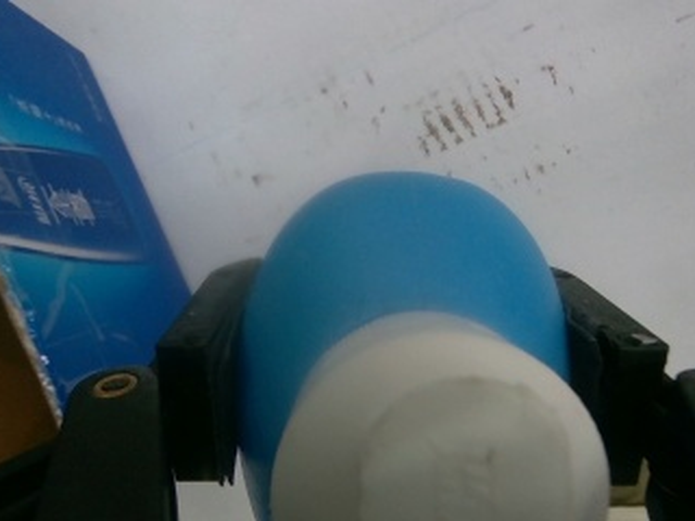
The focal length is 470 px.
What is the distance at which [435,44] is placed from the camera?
321 millimetres

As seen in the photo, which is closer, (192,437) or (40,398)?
(192,437)

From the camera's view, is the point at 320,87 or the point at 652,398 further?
the point at 320,87

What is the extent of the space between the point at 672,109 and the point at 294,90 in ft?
0.856

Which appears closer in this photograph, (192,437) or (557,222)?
(192,437)

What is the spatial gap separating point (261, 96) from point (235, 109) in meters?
0.020

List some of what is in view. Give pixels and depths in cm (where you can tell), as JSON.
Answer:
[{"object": "bottle", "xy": [402, 283]}, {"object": "white sheet", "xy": [576, 131], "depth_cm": 32.6}]

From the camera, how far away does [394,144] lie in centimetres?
32.5

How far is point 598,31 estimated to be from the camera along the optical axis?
1.056ft

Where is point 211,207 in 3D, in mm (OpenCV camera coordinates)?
(-94, -37, 326)

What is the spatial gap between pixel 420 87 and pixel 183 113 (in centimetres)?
16.3

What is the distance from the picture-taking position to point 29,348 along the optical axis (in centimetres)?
16.3

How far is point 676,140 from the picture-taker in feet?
1.073

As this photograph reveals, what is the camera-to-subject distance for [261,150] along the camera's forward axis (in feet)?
1.064

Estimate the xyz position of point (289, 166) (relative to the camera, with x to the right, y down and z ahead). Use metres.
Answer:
(-0.040, -0.065, 0.325)

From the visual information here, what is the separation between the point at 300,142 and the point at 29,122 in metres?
0.160

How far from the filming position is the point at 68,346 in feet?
0.590

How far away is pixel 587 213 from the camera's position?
330 millimetres
